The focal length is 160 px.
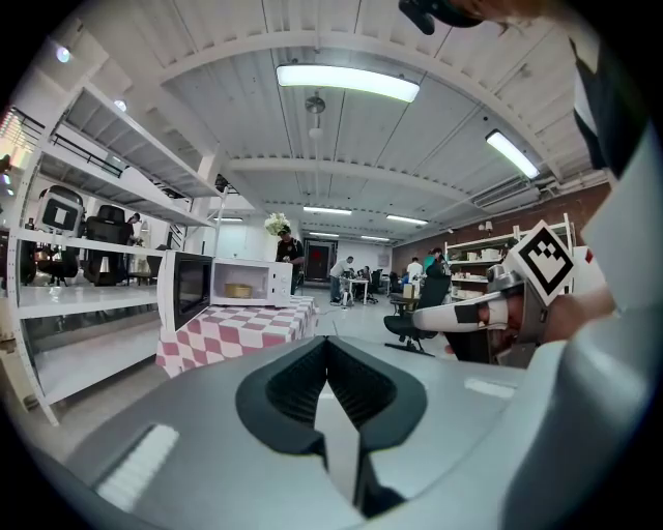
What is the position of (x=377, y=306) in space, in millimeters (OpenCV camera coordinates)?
(1409, 1277, 4251)

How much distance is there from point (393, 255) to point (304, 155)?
4.246 meters

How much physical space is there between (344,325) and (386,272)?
2.903m

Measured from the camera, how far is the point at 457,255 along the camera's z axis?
3380 millimetres

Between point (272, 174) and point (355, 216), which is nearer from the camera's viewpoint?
point (272, 174)

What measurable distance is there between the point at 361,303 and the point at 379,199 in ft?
9.835

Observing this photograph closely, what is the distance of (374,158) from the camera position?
89.37 inches

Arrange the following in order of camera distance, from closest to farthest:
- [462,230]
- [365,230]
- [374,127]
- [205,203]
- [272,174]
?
[374,127] → [205,203] → [272,174] → [462,230] → [365,230]

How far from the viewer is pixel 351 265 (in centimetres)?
490.6

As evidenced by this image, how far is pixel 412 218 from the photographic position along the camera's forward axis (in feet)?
11.937

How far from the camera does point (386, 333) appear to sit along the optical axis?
2.333 m

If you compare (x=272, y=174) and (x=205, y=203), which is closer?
(x=205, y=203)

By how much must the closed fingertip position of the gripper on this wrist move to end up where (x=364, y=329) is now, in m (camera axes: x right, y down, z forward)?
(0.603, 1.095, 2.386)

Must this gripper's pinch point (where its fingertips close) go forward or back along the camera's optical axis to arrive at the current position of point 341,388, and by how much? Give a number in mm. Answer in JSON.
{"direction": "back", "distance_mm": 27}

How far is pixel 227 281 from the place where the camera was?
914 mm

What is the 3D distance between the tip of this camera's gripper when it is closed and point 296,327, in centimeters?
54.1

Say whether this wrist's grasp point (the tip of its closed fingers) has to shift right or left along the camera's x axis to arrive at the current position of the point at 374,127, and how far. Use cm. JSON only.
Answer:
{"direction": "right", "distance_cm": 60.0}

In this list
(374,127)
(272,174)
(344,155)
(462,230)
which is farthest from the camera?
(462,230)

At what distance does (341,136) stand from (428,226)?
3.873m

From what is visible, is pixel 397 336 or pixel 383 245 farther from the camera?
pixel 383 245

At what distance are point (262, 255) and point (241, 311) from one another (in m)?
3.917

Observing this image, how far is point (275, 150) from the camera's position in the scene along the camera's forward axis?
7.228ft

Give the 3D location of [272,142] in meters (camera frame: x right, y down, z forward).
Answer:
(-0.856, -1.872, 2.011)

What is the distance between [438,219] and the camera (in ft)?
13.216

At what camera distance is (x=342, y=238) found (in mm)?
4949

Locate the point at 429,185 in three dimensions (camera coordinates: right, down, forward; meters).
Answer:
(1.960, -1.484, 2.543)

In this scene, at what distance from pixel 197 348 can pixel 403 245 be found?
5.579 metres
